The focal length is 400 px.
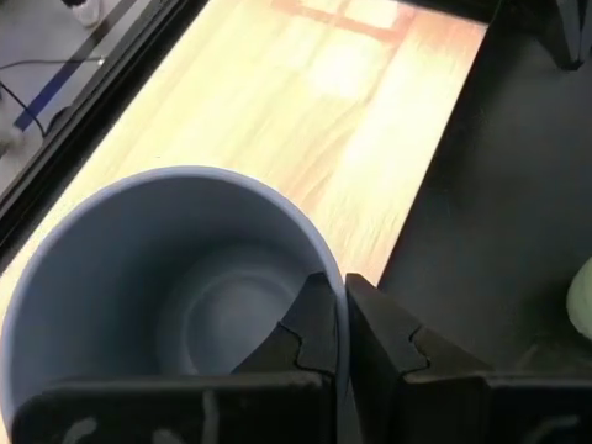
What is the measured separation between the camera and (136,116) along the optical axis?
0.859 ft

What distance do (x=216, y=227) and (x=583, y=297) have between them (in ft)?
0.965

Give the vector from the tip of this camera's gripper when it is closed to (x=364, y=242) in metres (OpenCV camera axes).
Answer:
(0.026, -0.009, 0.109)

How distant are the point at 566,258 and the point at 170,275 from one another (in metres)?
0.336

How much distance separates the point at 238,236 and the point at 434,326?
243mm

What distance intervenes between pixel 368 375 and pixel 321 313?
14 mm

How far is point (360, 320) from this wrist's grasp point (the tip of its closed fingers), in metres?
0.031

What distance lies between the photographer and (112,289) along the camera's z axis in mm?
131

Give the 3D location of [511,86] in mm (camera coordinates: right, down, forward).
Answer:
(223, -140, 408)

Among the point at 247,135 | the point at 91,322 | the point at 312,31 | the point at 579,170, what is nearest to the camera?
the point at 91,322

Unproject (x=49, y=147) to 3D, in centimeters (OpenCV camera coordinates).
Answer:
(-26.2, -7.9, 42.6)

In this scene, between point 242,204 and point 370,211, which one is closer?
point 242,204

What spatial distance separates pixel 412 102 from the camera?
0.814 feet

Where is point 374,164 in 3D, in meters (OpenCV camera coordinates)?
(0.046, -0.034, 0.235)

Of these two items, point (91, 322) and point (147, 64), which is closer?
point (91, 322)

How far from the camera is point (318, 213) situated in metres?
0.226

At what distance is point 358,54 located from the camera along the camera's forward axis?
0.266 metres

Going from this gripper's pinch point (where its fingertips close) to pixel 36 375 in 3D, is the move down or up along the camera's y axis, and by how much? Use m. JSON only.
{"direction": "down", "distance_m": 0.019}

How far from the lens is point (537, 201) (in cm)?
35.9

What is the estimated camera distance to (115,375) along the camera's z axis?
0.426 feet

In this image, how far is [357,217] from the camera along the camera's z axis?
0.733ft

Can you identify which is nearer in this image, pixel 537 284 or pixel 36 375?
pixel 36 375

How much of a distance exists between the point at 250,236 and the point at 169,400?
0.109 m

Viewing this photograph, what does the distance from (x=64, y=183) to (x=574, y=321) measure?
49.7cm

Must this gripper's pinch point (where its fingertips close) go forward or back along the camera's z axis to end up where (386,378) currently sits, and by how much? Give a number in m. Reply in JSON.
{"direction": "back", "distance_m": 0.045}

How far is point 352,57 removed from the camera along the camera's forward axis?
26.6 centimetres

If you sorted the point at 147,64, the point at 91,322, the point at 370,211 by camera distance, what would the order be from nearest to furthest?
the point at 91,322 → the point at 370,211 → the point at 147,64
